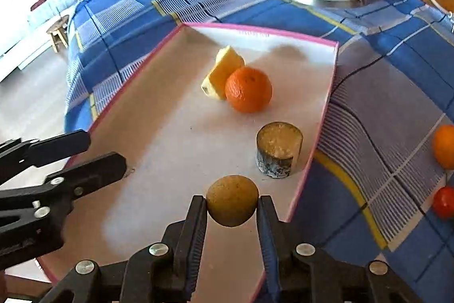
If the photo were read like a map with north at the top, which of the short cylinder chunk or the small round tan fruit at pixel (232, 201) would be further south? Format: JSON
Answer:
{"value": "the small round tan fruit"}
When painting this scene from back to front, would the short cylinder chunk be painted after the small round tan fruit at pixel (232, 201)? Format: JSON
Answer:
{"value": "no"}
If I tell someone to run a cable straight from the camera to one object, which needs more cable, the small round tan fruit at pixel (232, 201) or the short cylinder chunk? Format: JSON
Answer:
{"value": "the short cylinder chunk"}
